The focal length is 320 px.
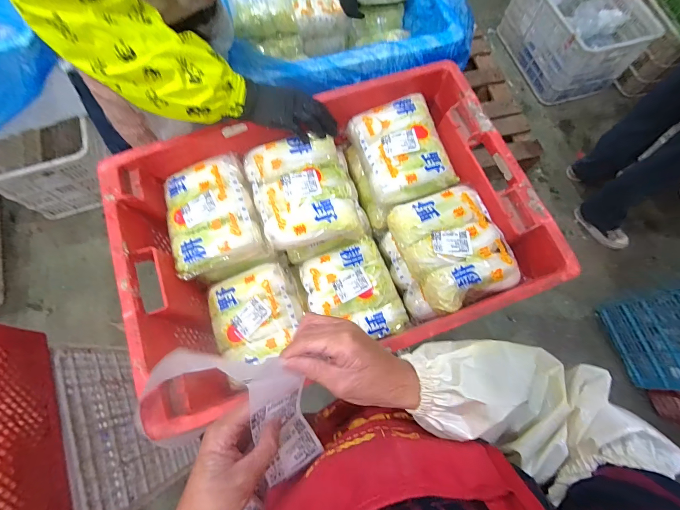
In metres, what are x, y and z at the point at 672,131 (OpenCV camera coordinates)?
(1.276, -0.473, 1.230)

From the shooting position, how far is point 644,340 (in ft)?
3.70

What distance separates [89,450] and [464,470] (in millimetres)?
833

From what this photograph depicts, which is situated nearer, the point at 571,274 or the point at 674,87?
the point at 571,274

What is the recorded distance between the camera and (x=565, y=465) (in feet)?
0.93

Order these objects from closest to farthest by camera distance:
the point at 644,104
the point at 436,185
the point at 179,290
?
the point at 179,290 < the point at 436,185 < the point at 644,104

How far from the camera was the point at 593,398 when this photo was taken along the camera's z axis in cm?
28.8

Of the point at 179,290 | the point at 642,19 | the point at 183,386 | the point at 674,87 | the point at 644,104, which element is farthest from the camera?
the point at 642,19

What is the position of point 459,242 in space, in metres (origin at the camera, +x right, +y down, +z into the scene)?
(0.180, -0.018, 0.485)

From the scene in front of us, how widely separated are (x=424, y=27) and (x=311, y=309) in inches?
35.25

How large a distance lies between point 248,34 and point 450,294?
90.8cm

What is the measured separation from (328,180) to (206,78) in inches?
8.63

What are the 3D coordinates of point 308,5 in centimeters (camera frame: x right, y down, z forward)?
(-8.9, -71.7, 92.2)

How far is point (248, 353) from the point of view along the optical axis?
514 millimetres

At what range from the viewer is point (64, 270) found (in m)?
1.39

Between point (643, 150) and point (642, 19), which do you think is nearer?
point (643, 150)

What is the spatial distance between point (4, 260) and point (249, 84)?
1.56m

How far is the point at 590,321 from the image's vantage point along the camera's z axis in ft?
4.19

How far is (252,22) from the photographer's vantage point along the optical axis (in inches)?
35.09

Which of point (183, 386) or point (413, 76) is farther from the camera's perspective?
point (413, 76)

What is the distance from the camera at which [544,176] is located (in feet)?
5.16

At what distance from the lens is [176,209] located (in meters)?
0.52

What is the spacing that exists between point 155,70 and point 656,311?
153.6cm
